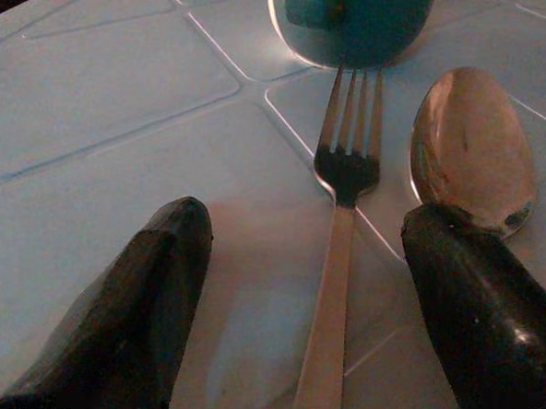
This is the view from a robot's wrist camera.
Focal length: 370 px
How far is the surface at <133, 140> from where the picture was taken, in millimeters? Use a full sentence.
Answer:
The z-distance from the camera to the surface at <133, 140> is 132mm.
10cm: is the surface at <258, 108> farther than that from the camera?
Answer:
yes
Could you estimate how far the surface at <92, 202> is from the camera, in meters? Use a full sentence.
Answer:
The z-distance from the camera to the surface at <92, 202> is 0.115m.
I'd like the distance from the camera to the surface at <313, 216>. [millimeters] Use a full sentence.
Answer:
The range from the camera to the surface at <313, 216> is 111mm.
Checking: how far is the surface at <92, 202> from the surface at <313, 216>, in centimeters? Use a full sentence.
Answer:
From the surface at <92, 202> to the surface at <313, 216> it is 6.7cm.
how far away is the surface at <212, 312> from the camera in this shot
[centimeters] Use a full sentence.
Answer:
The camera is separated from the surface at <212, 312> by 9.4cm.
